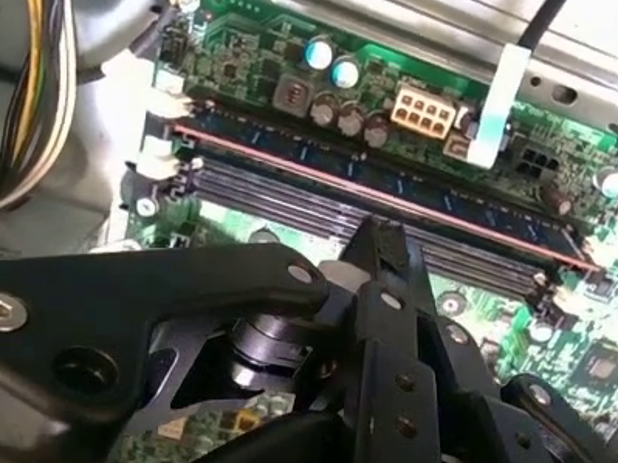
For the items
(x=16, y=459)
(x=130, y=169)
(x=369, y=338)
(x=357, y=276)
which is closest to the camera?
(x=16, y=459)

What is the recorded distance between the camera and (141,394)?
71mm

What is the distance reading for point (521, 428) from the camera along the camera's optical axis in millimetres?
90

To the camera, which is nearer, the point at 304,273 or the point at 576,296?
the point at 304,273

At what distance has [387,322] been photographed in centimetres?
11.0

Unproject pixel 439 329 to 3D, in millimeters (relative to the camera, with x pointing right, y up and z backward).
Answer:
(26, -19, -119)

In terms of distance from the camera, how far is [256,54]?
20.1 centimetres

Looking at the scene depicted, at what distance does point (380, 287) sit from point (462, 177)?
10.1cm

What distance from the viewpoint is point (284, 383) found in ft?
0.354

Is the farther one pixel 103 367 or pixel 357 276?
pixel 357 276

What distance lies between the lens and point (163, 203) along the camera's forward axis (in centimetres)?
22.5

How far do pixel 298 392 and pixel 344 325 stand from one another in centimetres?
1.5

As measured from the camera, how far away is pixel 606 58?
0.203m

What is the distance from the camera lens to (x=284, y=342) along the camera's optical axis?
0.350 feet

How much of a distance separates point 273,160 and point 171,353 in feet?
0.330

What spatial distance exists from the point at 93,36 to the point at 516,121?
0.465 ft

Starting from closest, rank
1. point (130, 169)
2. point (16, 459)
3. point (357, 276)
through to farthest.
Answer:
point (16, 459) → point (357, 276) → point (130, 169)

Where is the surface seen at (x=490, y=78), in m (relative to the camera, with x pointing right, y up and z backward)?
(0.059, 0.050, -0.199)

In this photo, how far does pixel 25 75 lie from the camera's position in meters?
0.211

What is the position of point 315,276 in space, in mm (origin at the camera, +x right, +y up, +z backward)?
(1, -8, -115)

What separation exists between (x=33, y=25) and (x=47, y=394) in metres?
0.172

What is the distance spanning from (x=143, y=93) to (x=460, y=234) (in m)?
0.120

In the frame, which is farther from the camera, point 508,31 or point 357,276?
point 508,31
